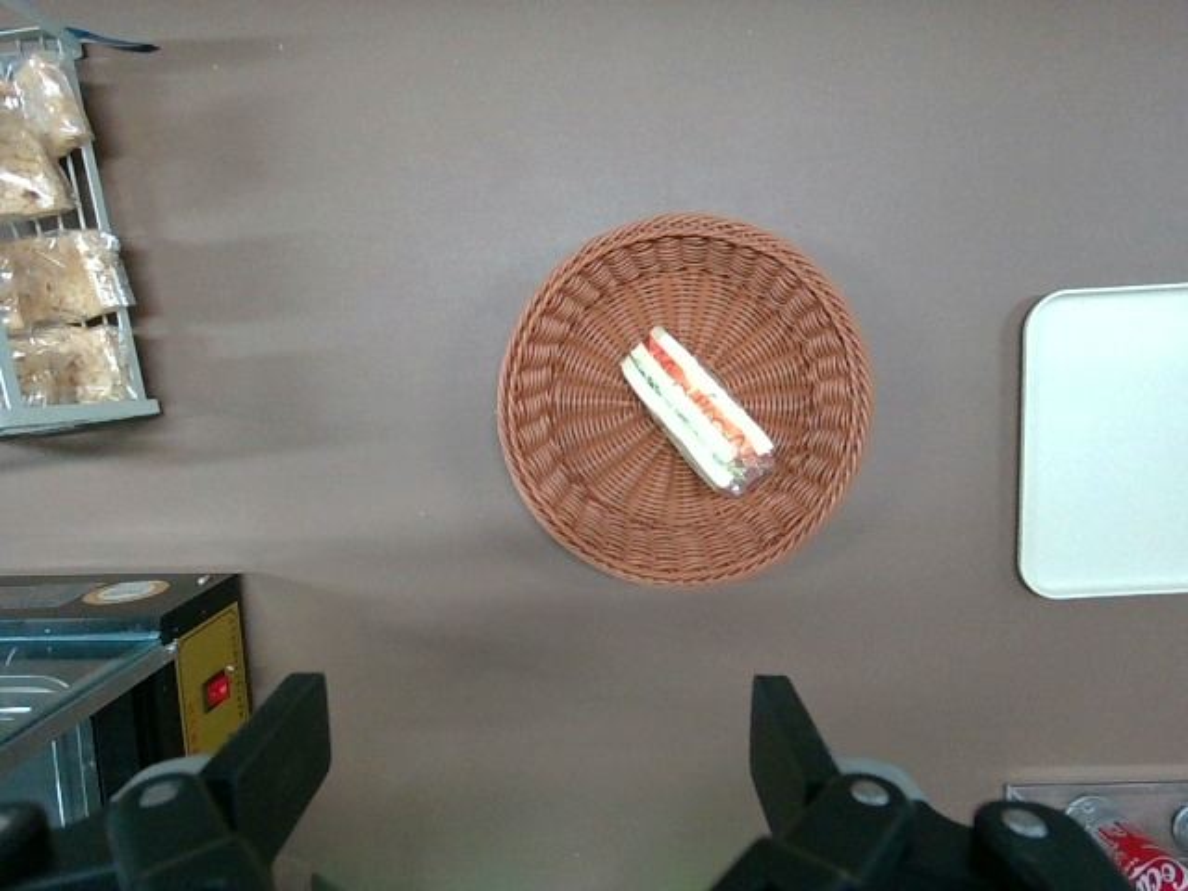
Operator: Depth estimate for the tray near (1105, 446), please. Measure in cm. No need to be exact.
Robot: Roughly 61 centimeters from the viewpoint.
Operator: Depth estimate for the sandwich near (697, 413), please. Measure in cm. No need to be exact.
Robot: Roughly 52 centimeters from the viewpoint.
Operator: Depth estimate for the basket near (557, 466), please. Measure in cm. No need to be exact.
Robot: Roughly 61 centimeters from the viewpoint.
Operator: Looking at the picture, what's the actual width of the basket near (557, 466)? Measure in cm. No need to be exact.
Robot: Around 29 centimeters across.
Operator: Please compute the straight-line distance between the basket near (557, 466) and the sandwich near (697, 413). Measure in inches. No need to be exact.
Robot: It comes to 6 inches.
